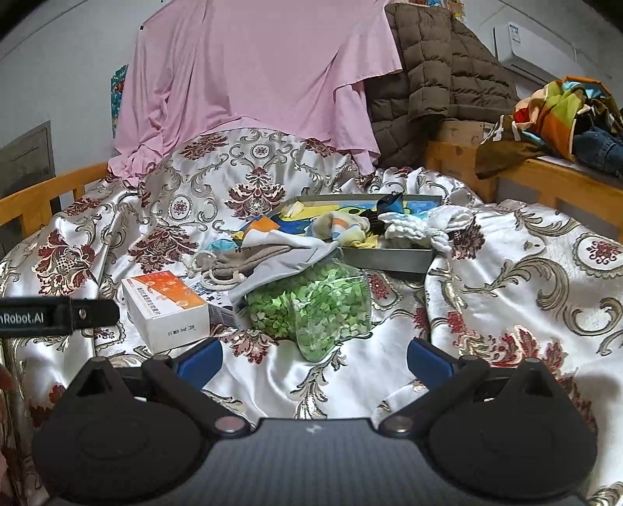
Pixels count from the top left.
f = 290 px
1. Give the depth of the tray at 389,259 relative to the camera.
approx. 0.376 m
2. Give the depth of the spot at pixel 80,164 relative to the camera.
approx. 1.048 m
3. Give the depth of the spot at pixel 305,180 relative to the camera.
approx. 0.724 m
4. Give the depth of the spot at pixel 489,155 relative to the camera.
approx. 0.482 m
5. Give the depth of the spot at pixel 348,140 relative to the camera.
approx. 0.826 m
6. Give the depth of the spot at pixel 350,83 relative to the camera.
approx. 0.780 m
